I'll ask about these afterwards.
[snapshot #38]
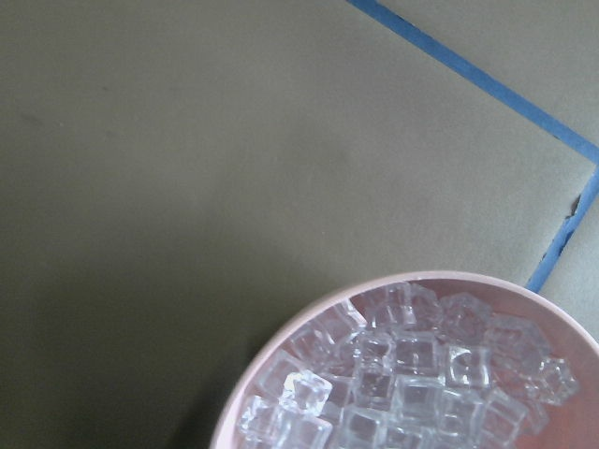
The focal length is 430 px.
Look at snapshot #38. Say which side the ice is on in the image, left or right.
right
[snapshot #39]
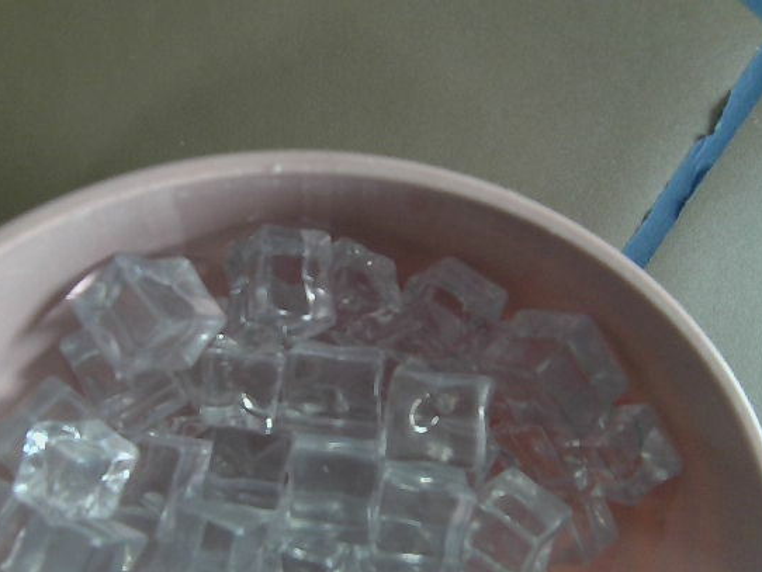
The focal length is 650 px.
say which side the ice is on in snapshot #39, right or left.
left
